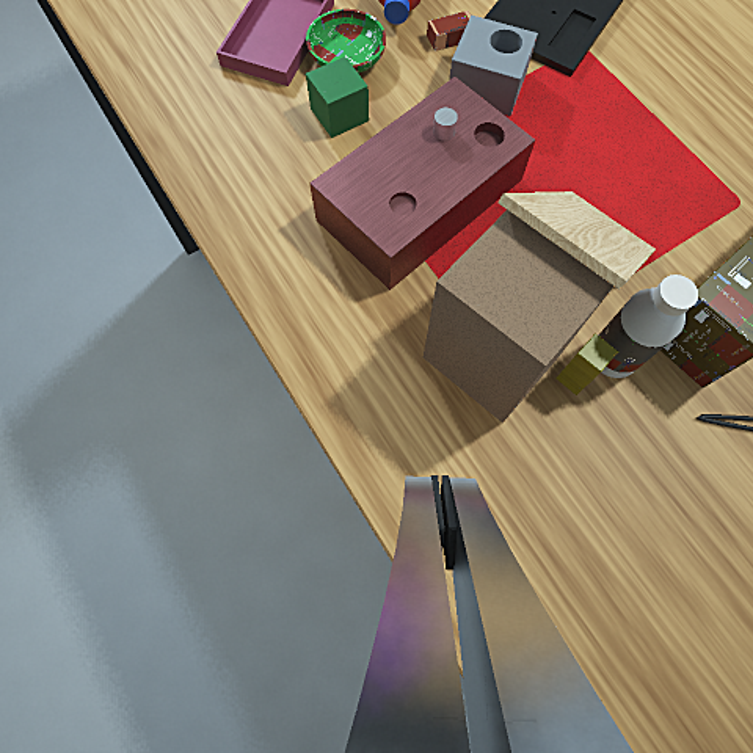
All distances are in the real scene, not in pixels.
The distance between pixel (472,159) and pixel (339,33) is 28.4 centimeters.
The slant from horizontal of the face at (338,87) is 0°.
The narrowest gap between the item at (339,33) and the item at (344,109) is 1.1 centimeters.
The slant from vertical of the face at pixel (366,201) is 90°.
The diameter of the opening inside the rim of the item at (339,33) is 8.8 centimeters.
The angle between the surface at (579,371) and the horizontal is 90°.
